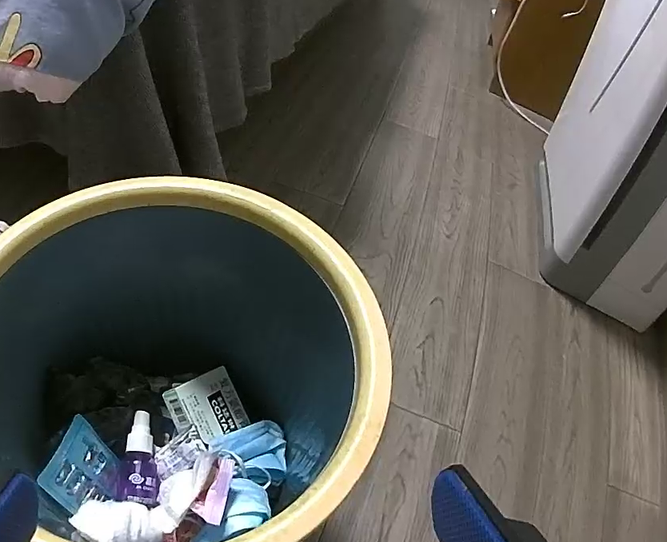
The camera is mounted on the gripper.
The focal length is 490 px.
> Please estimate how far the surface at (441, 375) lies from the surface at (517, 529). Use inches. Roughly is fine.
about 21 inches
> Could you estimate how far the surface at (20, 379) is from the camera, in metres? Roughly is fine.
about 0.29 metres
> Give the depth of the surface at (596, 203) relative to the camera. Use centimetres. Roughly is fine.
about 64 centimetres
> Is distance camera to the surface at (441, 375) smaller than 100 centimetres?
yes
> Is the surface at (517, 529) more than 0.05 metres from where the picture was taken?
yes
